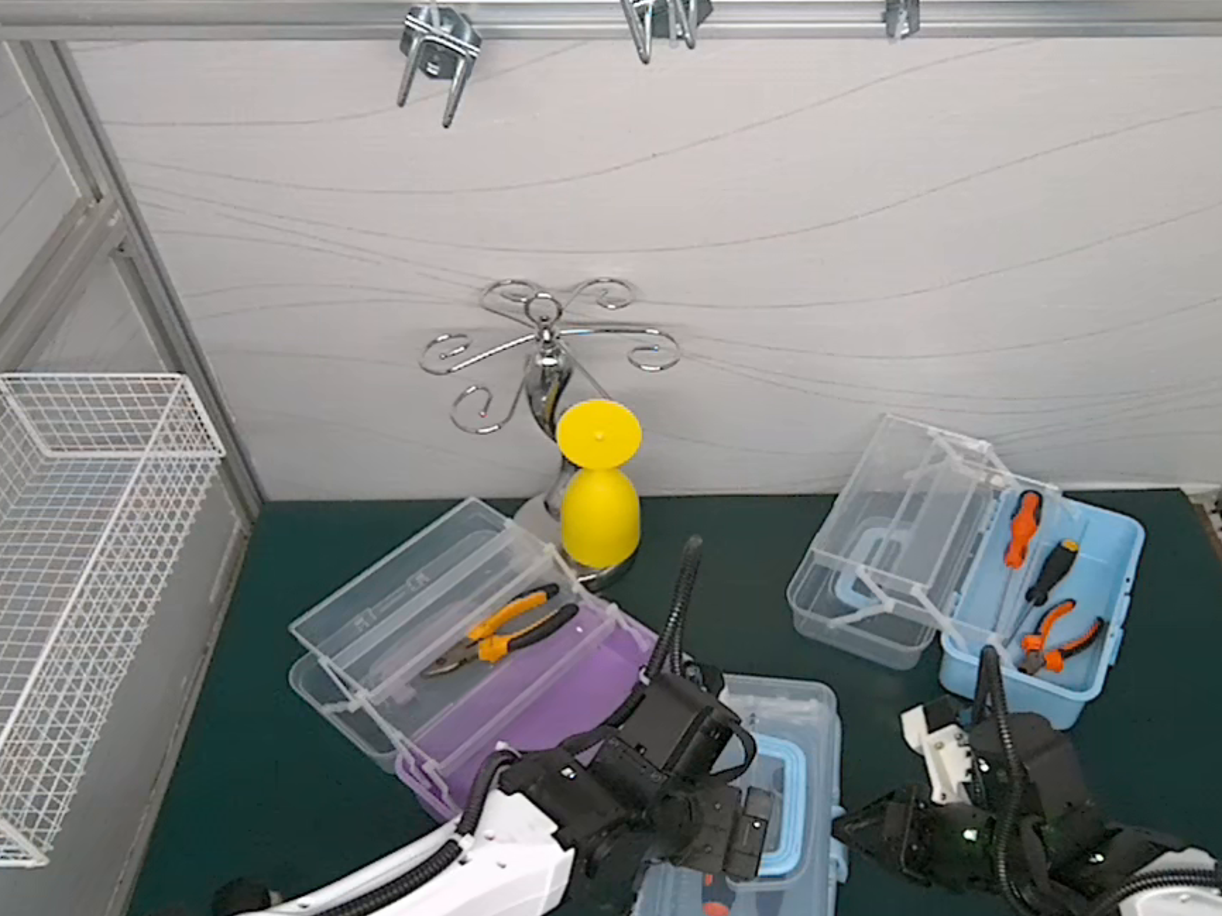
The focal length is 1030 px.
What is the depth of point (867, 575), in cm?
102.6
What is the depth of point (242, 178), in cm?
94.0
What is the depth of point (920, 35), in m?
0.81
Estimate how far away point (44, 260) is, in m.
0.87
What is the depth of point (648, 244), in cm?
99.7
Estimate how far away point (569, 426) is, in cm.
92.2
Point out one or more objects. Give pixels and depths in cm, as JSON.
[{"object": "purple toolbox clear lid", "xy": [448, 621], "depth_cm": 98.8}, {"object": "small blue toolbox clear lid", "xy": [892, 570], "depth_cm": 103.9}, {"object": "silver hook stand", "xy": [534, 367], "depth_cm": 96.5}, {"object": "orange black pliers", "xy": [508, 628], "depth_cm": 100.9}, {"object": "small metal hook", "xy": [903, 6], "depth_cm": 79.6}, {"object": "black handled screwdriver", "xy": [1057, 565], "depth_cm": 116.7}]
